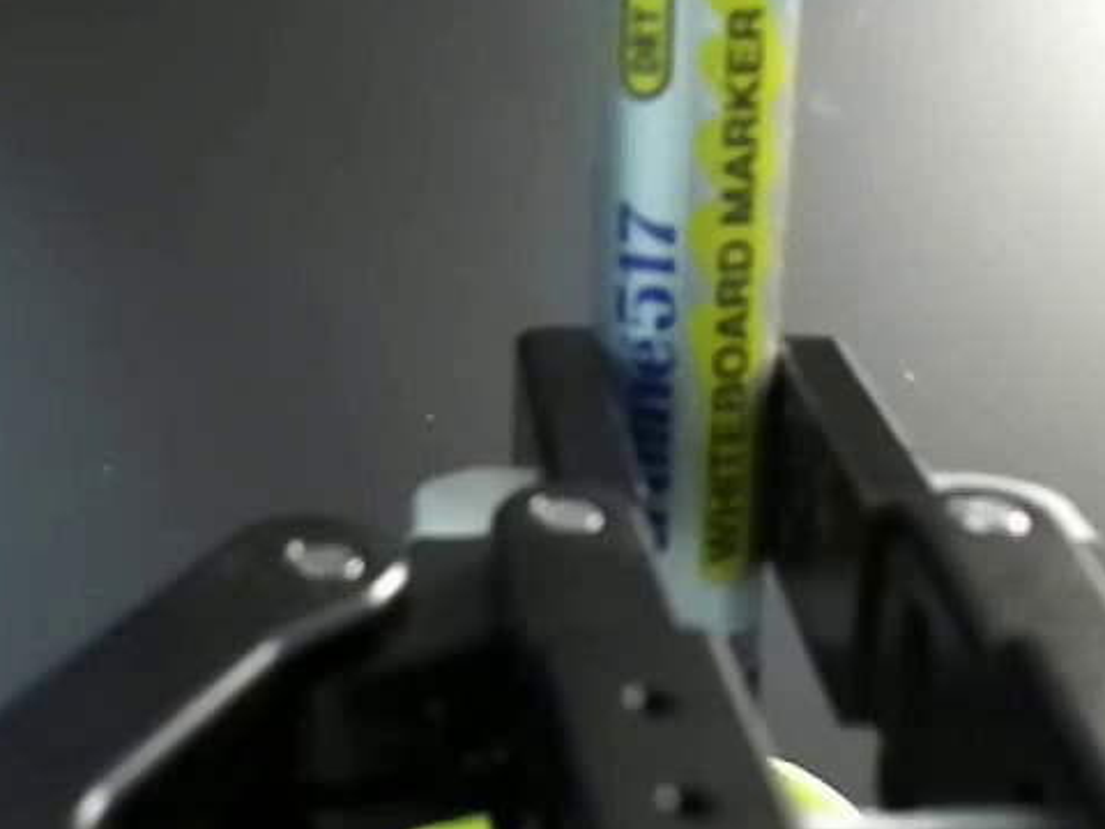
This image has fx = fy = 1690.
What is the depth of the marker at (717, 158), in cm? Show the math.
True size ≈ 1.7 cm
Edges: (604, 154), (788, 162)
Apparent size = √((788 - 604)² + (162 - 154)²) = 184 px
Distance from the camera = focal length × true size / apparent size = 1690 × 1.7 / 184 = 15.6 cm
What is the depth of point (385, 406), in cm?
35.8
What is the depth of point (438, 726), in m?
0.121
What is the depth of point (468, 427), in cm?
35.7
